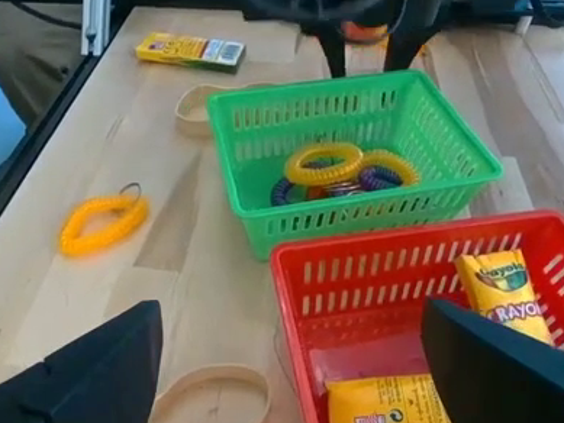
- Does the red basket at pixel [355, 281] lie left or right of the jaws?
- right
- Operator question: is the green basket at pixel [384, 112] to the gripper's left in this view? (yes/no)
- no
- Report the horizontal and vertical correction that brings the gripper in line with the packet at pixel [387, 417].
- right: 46 mm, down: 89 mm
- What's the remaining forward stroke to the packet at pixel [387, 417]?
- 66 mm
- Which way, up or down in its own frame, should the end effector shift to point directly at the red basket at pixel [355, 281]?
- down
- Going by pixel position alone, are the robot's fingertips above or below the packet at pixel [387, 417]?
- above
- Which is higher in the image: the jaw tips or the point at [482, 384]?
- the jaw tips
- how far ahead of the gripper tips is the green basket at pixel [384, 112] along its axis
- 252 mm
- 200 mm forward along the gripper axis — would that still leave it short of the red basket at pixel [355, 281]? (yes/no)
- no
